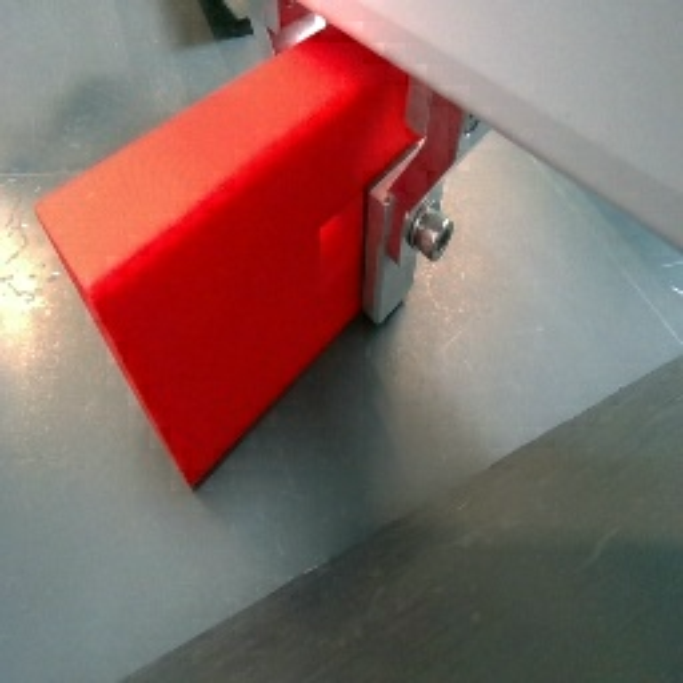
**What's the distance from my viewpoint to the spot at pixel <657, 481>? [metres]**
0.090 m

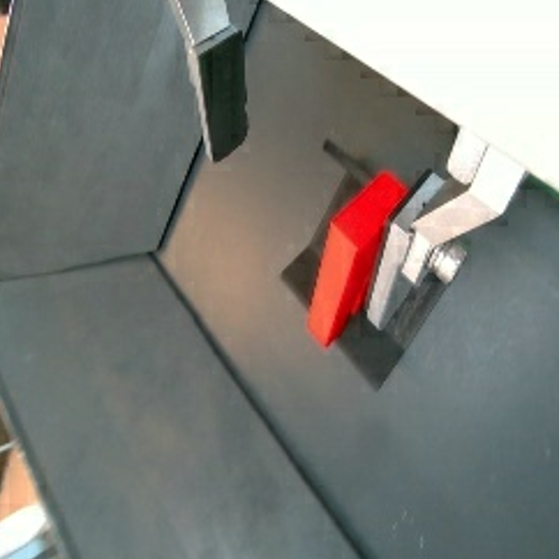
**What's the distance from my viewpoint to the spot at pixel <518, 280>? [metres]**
0.284 m

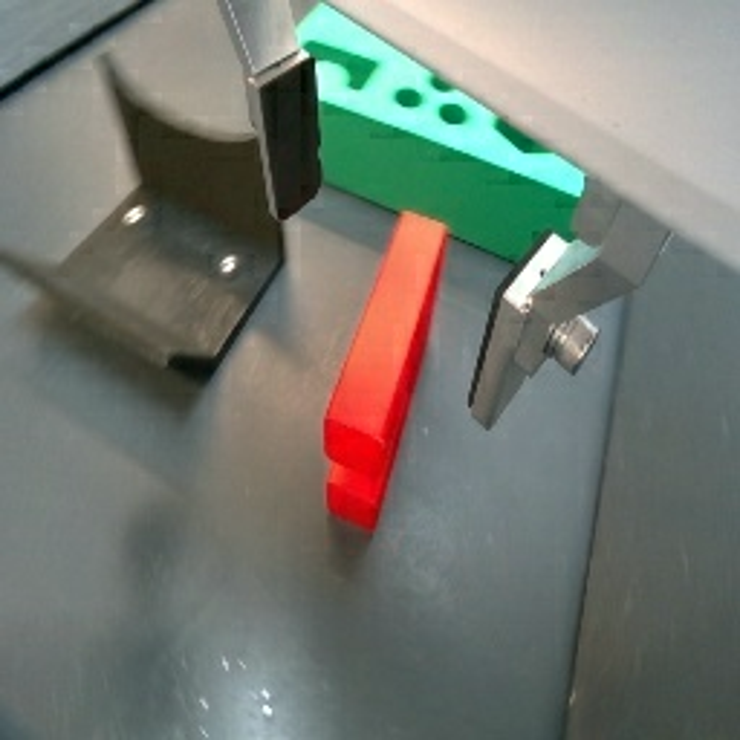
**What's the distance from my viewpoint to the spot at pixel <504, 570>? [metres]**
0.208 m

